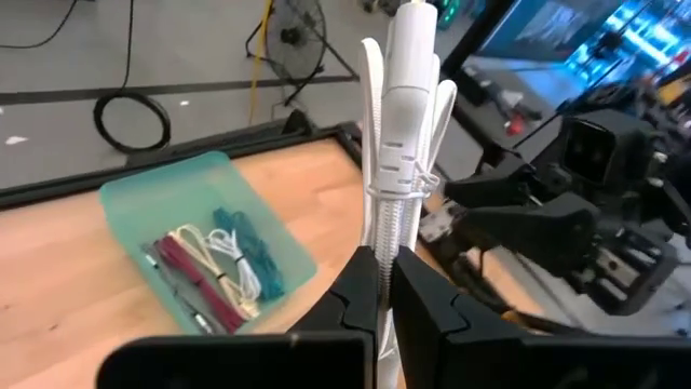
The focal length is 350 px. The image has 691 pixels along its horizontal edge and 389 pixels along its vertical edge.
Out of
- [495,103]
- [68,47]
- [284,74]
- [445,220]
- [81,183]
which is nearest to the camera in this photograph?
[81,183]

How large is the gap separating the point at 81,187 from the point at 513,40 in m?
1.05

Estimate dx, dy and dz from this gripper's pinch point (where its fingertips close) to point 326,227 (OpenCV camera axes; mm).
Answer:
(-51, 37, 550)

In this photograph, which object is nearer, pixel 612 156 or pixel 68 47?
pixel 612 156

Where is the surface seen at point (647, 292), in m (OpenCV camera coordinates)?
(0.190, 0.060, 0.220)

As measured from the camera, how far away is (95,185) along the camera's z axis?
48.9cm

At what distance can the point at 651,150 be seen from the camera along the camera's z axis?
0.25 m

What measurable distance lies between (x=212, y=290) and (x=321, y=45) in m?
2.06

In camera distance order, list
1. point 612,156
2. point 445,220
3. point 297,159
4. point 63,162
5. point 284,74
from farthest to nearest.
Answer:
point 284,74 > point 63,162 > point 445,220 > point 297,159 > point 612,156

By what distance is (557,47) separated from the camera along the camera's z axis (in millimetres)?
1211

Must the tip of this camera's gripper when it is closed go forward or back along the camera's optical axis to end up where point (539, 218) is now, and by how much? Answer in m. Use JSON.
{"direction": "forward", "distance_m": 0.130}

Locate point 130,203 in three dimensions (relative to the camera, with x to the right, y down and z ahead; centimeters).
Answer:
(-31.7, 0.8, 50.3)

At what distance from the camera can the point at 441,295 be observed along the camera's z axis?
72 mm

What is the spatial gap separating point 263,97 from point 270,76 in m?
0.29

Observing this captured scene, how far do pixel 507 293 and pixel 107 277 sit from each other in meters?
0.75

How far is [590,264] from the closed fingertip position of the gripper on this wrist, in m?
0.21

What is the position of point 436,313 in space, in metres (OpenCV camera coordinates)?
(0.016, 0.022, 0.065)

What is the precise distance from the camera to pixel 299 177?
707mm

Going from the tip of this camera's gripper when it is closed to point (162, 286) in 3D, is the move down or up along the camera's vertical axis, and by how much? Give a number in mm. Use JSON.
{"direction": "down", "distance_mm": 97}

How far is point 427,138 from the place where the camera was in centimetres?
10.0

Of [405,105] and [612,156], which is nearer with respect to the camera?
[405,105]

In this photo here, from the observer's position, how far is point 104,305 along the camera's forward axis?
0.42m

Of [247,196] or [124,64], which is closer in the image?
[247,196]

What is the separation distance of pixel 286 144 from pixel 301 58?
5.912 feet

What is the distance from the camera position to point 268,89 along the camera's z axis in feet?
7.72

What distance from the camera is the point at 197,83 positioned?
2.06 m

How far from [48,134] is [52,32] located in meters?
0.73
